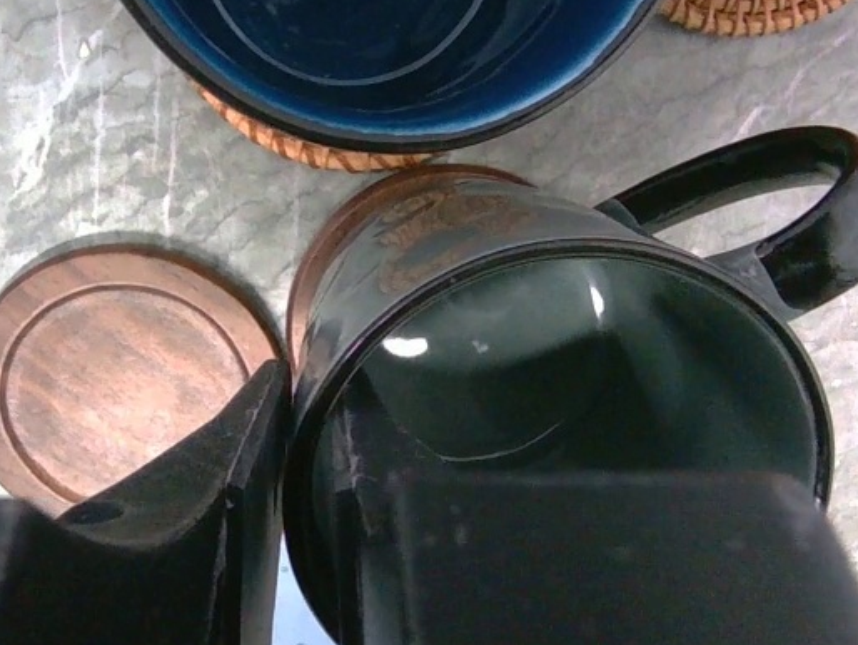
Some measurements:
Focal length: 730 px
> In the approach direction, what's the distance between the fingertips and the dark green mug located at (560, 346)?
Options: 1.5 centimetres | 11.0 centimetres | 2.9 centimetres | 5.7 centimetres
1.5 centimetres
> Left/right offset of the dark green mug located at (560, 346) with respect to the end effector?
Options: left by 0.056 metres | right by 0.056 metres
right by 0.056 metres
